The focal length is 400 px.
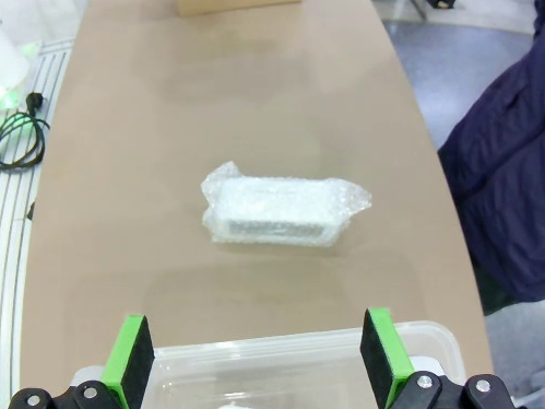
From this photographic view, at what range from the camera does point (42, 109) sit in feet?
2.50

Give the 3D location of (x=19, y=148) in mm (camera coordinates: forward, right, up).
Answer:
(718, -533, 122)

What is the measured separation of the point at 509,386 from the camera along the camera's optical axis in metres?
1.20

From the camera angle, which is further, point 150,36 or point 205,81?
point 150,36

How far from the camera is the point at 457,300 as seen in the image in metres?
0.46

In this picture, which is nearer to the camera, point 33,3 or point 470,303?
point 470,303

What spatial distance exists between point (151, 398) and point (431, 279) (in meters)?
0.37

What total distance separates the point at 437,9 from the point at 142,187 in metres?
2.38

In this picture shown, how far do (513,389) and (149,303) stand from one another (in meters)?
1.42

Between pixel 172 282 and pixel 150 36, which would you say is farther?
pixel 150 36

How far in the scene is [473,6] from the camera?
2.23m

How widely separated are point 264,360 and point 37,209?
392 mm

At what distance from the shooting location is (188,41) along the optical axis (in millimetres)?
664

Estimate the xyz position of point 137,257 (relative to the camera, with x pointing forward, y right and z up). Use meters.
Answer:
(0.481, -0.171, -0.067)

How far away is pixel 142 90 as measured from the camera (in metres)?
0.61

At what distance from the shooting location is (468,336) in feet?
1.43

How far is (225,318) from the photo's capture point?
448 millimetres

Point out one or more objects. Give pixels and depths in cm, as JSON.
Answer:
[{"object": "tub", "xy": [185, 371], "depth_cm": 37.1}]
